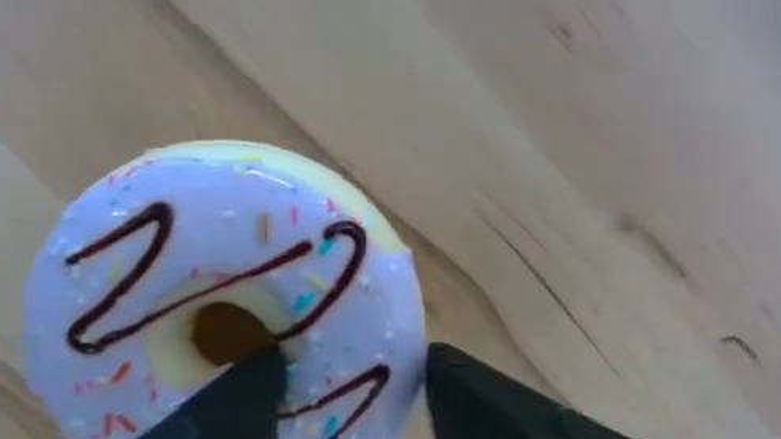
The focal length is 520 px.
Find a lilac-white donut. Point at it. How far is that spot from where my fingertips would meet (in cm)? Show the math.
Where the fingertips would meet: pixel (365, 375), depth: about 10.9 cm
Lilac-white donut: pixel (125, 302), depth: about 10.0 cm
Ahead = object depth - fingertip depth = 10.0 - 10.9 = -0.9 cm
Right of the fingertips: about -4.7 cm
Down from the fingertips: about -1.6 cm
Straight-line distance = sqrt(ahead^2 + right^2 + down^2) = sqrt((-0.9)^2 + (-4.7)^2 + (-1.6)^2) = 5.0 cm
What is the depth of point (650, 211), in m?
0.120
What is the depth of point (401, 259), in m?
0.101
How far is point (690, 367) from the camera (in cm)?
13.0
